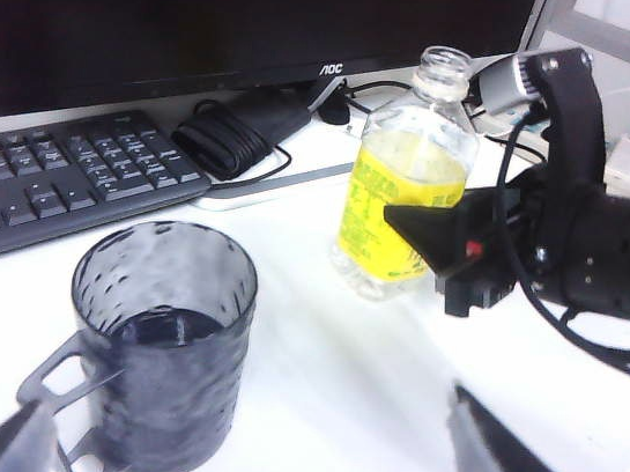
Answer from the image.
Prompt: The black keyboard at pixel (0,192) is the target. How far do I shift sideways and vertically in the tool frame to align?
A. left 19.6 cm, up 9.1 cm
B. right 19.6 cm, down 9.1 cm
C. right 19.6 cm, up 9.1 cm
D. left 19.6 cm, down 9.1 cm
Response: D. left 19.6 cm, down 9.1 cm

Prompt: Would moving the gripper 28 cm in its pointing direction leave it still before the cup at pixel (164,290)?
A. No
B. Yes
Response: A. No

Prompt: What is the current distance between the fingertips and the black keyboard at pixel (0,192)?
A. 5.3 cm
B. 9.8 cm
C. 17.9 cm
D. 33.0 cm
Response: D. 33.0 cm

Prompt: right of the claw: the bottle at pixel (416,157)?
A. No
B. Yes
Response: B. Yes

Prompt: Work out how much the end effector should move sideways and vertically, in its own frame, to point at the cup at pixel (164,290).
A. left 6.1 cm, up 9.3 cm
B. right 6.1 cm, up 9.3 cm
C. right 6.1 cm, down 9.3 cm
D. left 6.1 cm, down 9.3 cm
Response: D. left 6.1 cm, down 9.3 cm

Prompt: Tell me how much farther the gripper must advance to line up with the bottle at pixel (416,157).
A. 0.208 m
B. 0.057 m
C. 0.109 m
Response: A. 0.208 m

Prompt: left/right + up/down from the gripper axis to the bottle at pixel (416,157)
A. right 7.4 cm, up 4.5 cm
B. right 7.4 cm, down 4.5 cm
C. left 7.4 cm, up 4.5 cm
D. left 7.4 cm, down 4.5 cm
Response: B. right 7.4 cm, down 4.5 cm

